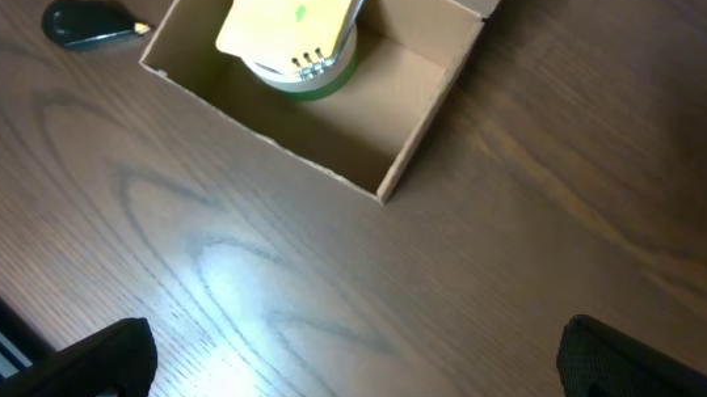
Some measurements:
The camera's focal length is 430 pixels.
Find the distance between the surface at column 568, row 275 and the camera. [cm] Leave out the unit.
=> 35.0
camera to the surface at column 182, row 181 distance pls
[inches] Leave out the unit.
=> 15.1
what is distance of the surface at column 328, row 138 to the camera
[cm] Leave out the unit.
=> 37.3
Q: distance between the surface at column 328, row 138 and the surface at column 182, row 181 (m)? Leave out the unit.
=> 0.138
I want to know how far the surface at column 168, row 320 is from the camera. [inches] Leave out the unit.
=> 14.9
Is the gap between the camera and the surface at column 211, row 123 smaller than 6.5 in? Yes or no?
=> No.
